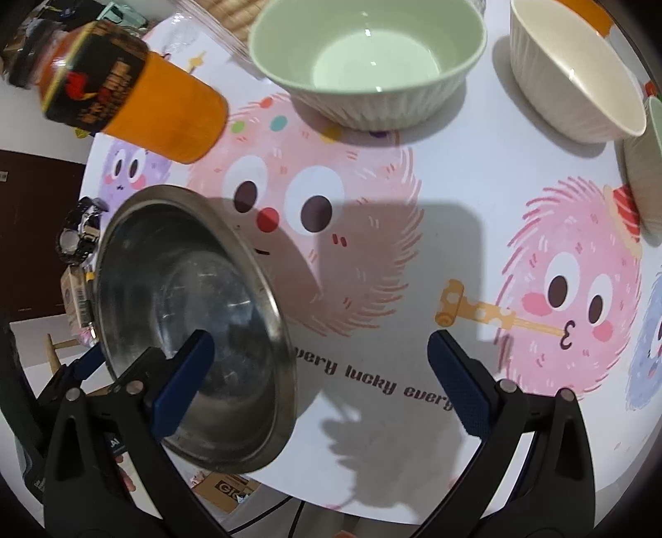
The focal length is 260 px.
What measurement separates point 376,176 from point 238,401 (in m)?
0.179

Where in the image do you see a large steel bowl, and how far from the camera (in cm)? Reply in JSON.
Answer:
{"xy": [186, 314], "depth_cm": 17.3}

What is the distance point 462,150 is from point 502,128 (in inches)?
1.44

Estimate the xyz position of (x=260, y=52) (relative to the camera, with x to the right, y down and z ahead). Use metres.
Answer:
(-0.031, -0.106, 0.095)

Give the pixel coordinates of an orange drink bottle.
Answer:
(123, 103)

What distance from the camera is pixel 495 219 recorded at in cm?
11.7

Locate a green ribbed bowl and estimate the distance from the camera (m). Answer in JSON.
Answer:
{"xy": [368, 62], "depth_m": 0.134}

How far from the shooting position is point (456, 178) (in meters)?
0.123

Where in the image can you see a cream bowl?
[575, 70]

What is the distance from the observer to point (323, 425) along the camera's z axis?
0.488 feet

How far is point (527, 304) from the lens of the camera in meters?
0.111

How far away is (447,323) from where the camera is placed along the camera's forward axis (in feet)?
0.413

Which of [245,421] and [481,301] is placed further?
[245,421]

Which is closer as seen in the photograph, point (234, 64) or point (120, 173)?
point (234, 64)

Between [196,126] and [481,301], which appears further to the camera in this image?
[196,126]

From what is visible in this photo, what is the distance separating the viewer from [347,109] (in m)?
0.101

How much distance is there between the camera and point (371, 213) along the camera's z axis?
138 millimetres

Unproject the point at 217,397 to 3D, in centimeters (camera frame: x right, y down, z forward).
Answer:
(-8.0, 10.7, 16.5)

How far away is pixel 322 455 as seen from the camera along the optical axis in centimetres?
15.0

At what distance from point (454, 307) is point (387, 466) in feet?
0.419

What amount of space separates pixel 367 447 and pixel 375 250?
0.136m
